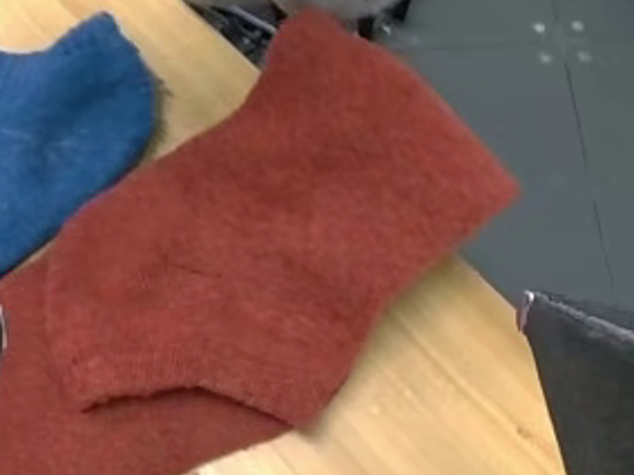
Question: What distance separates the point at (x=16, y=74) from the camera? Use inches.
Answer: Roughly 11.1 in.

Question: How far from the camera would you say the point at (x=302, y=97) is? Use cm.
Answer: The camera is 26.1 cm from the point at (x=302, y=97).

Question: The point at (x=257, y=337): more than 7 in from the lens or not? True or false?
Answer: true

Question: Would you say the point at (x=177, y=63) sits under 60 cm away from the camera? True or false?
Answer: true

